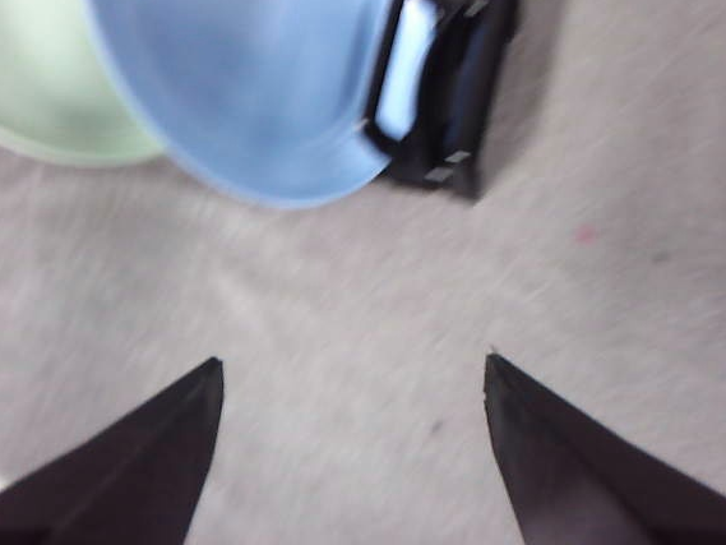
Would the blue plate at [236, 41] be too far for the gripper if its fingertips can move just 40 centimeters? (yes/no)
=> No.
Along the horizontal axis, does the gripper sit right of the black rack at [489, 22]? (yes/no)
=> No.
If the black rack at [489, 22] were picked up and set down at the green plate at [18, 72], which way would it have moved across the image: left or right?
=> Left.
Approaching the green plate at [18, 72]: gripper down or up in the image?
=> Up.
